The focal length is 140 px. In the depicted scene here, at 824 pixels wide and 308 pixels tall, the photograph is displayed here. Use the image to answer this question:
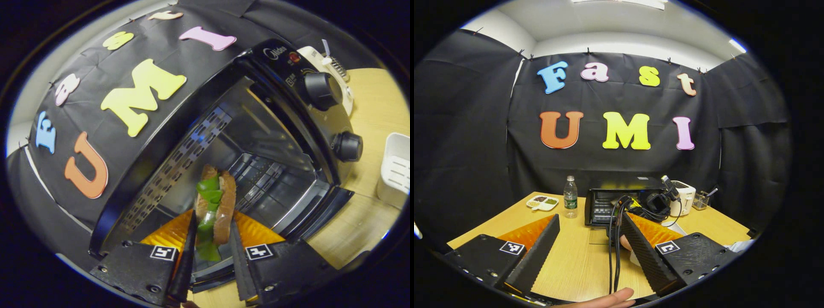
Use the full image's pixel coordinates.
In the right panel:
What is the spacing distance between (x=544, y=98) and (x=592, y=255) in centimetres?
107.6

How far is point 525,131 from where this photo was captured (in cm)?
77.0

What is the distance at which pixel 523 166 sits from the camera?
785mm

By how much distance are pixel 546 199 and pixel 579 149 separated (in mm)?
414

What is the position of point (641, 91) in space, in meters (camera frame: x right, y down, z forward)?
(0.199, -0.557, 0.969)

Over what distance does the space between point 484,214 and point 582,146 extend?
86.9 cm

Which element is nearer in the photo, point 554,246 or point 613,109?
point 554,246

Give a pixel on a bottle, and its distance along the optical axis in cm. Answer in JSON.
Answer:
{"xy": [570, 198], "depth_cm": 49.7}

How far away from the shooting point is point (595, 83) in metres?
0.90

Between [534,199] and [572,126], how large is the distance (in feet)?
1.90

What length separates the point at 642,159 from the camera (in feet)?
3.07

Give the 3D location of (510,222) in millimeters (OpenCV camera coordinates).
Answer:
(-404, 309, 339)

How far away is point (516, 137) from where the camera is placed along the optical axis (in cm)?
74.4

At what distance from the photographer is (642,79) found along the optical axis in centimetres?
97.5

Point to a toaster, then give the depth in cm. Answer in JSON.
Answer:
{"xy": [683, 198], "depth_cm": 53.4}

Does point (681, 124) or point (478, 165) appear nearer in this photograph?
point (478, 165)

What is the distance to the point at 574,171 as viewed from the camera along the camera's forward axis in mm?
849

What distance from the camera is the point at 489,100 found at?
0.50m

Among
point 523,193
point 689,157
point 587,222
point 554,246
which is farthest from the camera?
point 689,157
